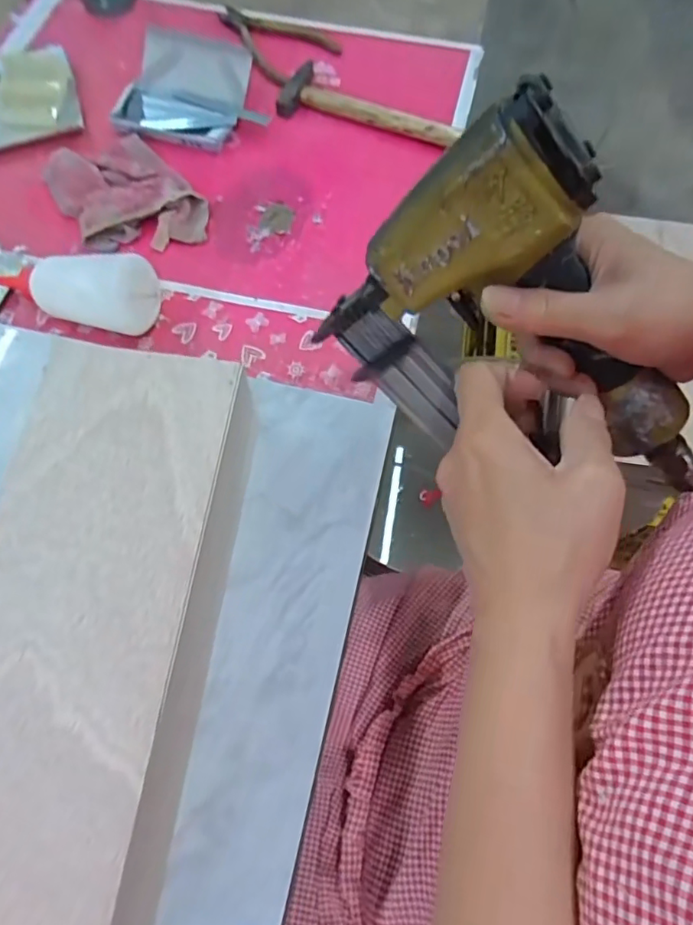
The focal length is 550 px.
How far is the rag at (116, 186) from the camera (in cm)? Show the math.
Opposite edges: (53, 200), (207, 200)
Physical size ≈ 15.1 cm
Size in the image = 207 - 53 = 154 px
Depth = focal length × physical size / size in the image = 550 × 15.1 / 154 = 53.9 cm
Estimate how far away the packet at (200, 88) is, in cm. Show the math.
Opposite edges: (123, 92), (269, 121)
Physical size ≈ 16.0 cm
Size in the image = √((269 - 123)² + (121 - 92)²) = 149 px
Depth = focal length × physical size / size in the image = 550 × 16.0 / 149 = 59.1 cm
